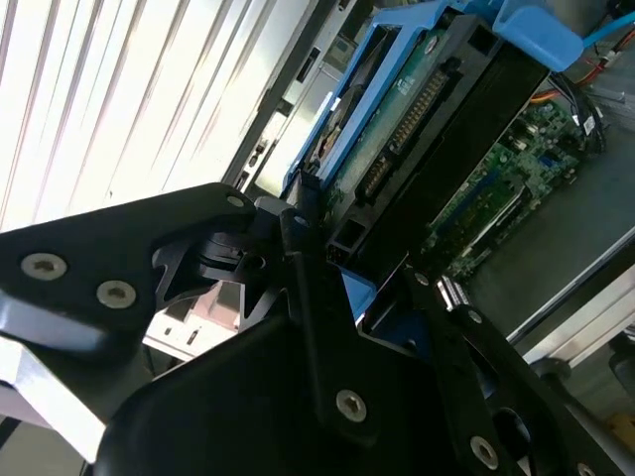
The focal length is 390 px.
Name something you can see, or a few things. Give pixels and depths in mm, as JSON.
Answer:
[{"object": "disk", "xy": [417, 130], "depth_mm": 112}]

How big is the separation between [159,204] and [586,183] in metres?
0.500

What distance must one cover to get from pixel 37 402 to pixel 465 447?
0.077 m

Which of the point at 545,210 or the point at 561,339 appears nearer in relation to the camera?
the point at 545,210

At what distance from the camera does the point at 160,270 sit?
0.098 m

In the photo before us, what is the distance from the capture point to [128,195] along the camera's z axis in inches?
20.89

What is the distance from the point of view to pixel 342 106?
197 millimetres

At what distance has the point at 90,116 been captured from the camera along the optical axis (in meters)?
0.479

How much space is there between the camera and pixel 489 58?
0.331 feet

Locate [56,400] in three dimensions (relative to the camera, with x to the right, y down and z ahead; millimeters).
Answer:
(-43, 27, 64)

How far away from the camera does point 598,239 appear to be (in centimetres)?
39.4

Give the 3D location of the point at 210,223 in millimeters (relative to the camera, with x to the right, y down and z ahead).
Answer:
(-27, -3, 102)

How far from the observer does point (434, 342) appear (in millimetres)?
97

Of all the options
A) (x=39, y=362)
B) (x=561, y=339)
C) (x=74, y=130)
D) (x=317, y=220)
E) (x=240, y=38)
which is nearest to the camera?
(x=39, y=362)

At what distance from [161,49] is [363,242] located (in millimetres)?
426

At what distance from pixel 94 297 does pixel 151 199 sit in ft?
0.116

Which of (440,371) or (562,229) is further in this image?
(562,229)

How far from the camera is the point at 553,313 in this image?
39.2 cm
